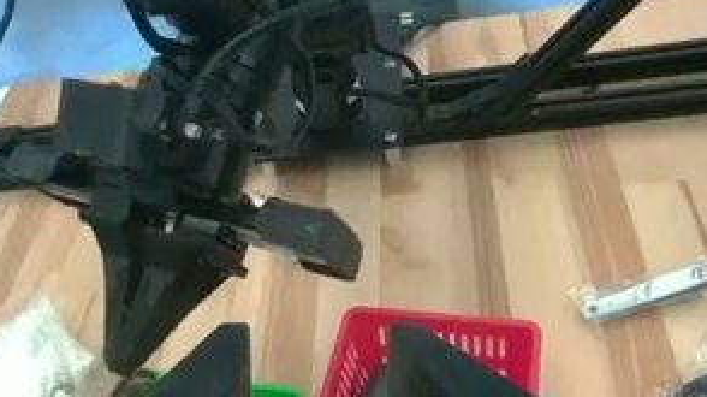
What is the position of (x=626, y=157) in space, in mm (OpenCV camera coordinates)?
(205, -31, 622)

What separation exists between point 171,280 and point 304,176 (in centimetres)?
31.7

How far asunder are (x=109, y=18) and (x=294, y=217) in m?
2.73

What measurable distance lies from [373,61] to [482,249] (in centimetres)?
20.5

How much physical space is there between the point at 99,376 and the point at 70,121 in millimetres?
277

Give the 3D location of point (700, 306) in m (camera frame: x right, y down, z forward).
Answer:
(0.215, 0.068, 0.512)

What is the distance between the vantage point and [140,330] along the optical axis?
13.89 inches

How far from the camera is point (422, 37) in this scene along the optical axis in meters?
0.80

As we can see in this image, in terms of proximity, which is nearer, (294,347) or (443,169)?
(294,347)

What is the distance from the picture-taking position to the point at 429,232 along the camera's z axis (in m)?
0.60

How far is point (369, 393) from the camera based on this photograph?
449 millimetres

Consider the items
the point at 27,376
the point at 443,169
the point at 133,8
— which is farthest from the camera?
the point at 443,169

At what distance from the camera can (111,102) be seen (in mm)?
316

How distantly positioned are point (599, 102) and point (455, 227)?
0.537ft

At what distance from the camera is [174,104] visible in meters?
0.30

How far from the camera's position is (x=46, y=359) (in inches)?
19.96

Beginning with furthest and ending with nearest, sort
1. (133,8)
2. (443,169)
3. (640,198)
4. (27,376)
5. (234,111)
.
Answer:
(443,169)
(640,198)
(27,376)
(234,111)
(133,8)

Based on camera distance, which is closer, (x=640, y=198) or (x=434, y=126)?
(x=640, y=198)

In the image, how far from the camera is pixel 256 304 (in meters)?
0.57

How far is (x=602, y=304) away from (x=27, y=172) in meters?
0.36

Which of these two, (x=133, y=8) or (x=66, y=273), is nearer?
(x=133, y=8)

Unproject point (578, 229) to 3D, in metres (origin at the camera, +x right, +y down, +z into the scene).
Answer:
(0.157, 0.023, 0.576)

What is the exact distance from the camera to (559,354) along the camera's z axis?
0.50 meters
